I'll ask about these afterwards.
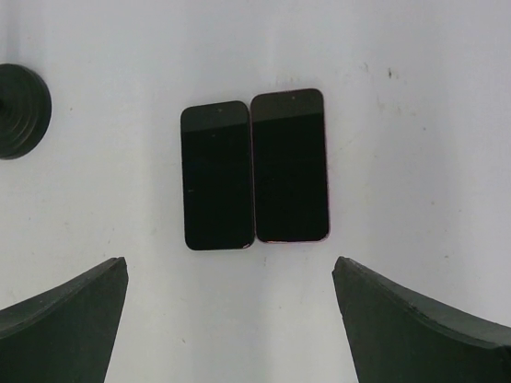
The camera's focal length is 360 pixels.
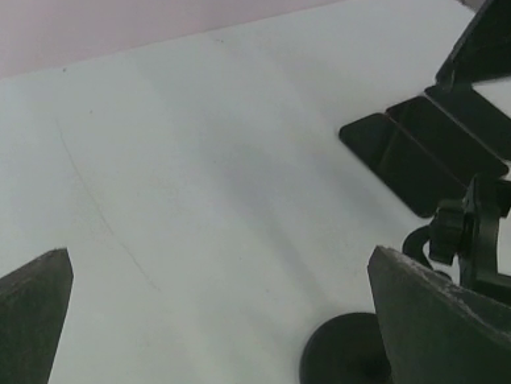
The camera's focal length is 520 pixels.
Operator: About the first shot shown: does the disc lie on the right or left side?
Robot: left
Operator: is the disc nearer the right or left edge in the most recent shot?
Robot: right
